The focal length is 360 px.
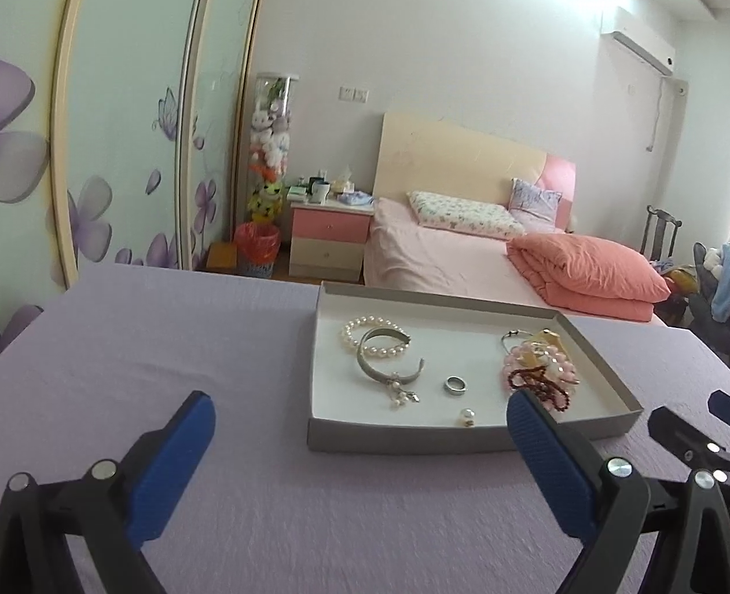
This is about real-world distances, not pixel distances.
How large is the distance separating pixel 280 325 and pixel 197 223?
1415 millimetres

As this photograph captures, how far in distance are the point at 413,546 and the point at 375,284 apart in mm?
1497

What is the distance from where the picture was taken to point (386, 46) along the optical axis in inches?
71.72

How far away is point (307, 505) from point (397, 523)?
5.9 centimetres

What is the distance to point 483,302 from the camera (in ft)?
1.43

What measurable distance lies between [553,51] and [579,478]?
2.86 meters

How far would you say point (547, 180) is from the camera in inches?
88.12

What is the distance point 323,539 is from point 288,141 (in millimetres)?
2066

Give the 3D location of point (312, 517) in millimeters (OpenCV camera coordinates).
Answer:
(-32, 139, 191)

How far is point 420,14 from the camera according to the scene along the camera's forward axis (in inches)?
67.82

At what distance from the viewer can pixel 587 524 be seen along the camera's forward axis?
55 mm

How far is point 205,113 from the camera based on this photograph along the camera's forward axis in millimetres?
1370

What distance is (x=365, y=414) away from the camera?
27.9cm

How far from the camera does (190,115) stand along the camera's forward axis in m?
1.16

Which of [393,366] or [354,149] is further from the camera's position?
[354,149]

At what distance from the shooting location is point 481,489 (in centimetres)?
22.5

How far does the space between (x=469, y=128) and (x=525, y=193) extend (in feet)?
1.86

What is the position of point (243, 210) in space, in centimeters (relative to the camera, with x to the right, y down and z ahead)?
(-78.3, -55.6, 215.6)

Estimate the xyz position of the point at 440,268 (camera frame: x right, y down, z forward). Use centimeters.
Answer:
(30.7, -11.5, 141.8)

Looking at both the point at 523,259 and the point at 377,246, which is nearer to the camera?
the point at 523,259

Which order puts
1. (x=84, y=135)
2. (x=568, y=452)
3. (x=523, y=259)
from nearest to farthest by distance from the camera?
(x=568, y=452)
(x=84, y=135)
(x=523, y=259)

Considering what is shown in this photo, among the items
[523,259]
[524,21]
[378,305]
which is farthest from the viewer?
[524,21]

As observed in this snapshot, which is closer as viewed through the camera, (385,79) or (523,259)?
(523,259)
